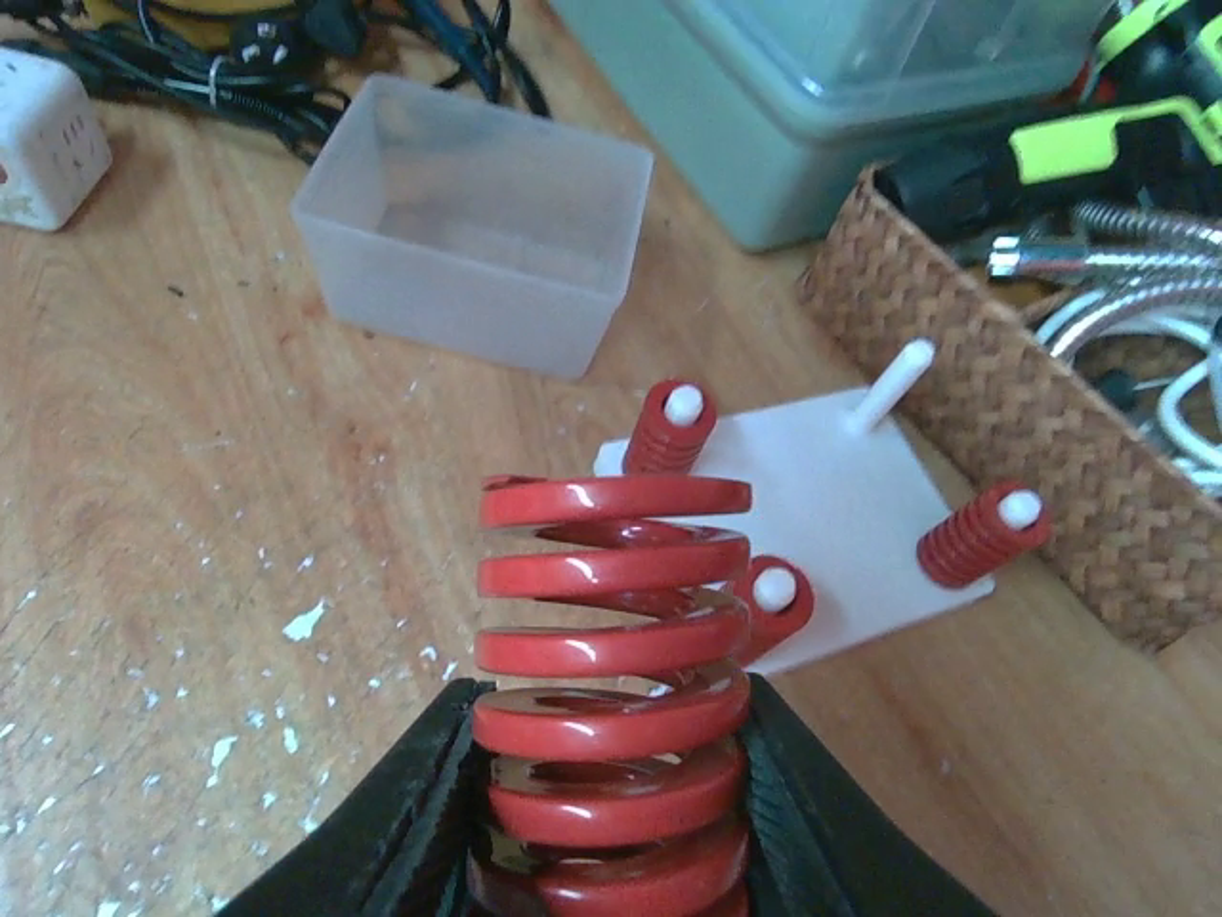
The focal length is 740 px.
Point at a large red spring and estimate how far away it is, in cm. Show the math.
Pixel: (617, 784)
Edge pixels: (489, 694), (747, 696)
Span in pixels = sqrt((747 - 489)**2 + (696 - 694)**2) = 258 px
Real span ~ 2.9 cm
Depth = focal length * real span / span in pixels = 740 * 2.9 / 258 = 8.3 cm
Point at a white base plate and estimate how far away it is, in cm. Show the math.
Pixel: (846, 505)
Edge pixels: (791, 404), (876, 636)
Span in pixels = sqrt((876 - 791)**2 + (636 - 404)**2) = 247 px
Real span ~ 12.0 cm
Depth = focal length * real span / span in pixels = 740 * 12.0 / 247 = 36.0 cm
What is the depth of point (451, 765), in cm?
7.2
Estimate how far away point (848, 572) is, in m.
0.334
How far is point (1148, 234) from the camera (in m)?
0.335
